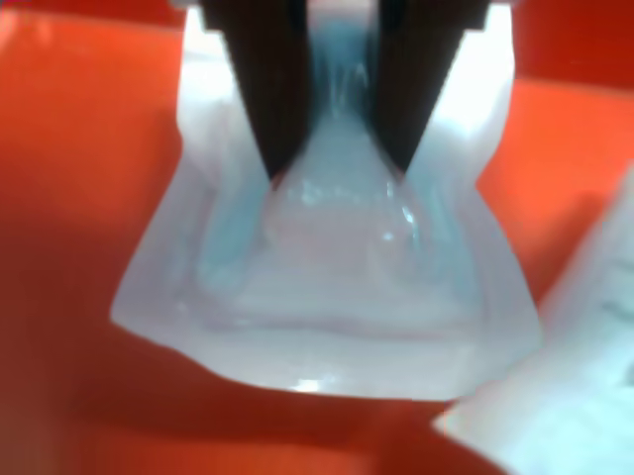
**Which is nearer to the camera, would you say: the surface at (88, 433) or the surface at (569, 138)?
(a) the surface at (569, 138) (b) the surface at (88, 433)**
b

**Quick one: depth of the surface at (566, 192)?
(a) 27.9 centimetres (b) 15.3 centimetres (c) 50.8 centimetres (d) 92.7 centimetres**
b

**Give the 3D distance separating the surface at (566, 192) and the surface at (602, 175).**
1.2 centimetres

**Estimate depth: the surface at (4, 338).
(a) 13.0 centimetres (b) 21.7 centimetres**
a

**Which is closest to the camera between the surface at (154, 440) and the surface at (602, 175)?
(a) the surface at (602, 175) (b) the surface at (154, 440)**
b

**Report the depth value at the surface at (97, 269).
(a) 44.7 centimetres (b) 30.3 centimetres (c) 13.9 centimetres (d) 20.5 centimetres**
c

